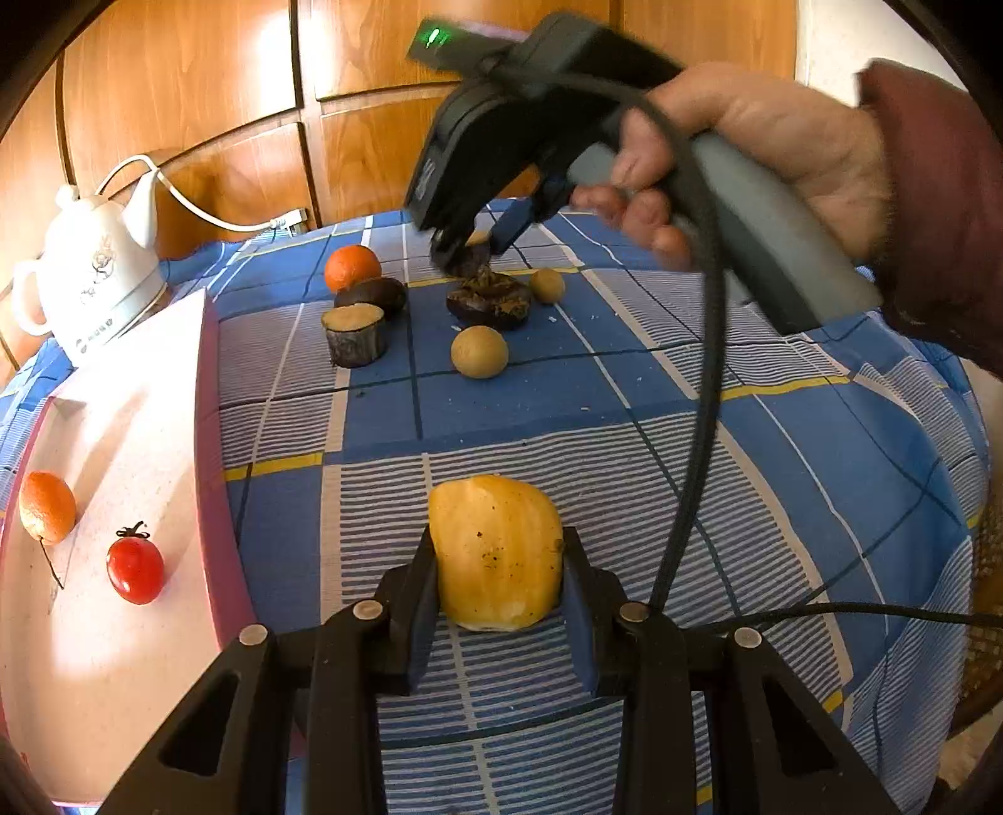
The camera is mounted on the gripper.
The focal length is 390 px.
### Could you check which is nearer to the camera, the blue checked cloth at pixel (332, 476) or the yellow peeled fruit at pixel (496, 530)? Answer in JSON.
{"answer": "yellow peeled fruit"}

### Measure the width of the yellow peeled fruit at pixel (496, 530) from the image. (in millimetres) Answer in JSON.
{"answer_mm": 35}

